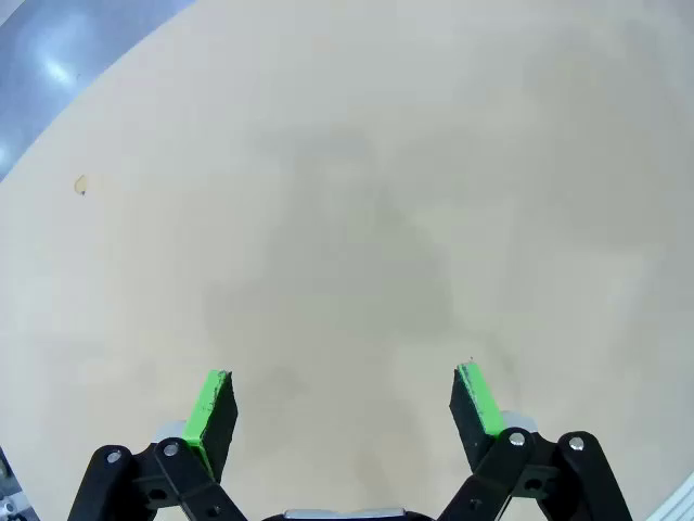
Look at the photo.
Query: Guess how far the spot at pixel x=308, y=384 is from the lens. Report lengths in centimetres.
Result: Roughly 24.1 cm.
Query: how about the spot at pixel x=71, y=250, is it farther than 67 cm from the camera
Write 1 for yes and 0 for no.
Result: 0
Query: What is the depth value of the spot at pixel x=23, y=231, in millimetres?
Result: Roughly 281 mm.
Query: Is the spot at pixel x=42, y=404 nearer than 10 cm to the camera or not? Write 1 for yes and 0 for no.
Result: 0
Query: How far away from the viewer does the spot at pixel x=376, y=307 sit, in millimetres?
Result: Roughly 243 mm.
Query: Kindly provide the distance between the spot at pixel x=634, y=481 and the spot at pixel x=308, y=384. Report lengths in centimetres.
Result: Roughly 26.1 cm.
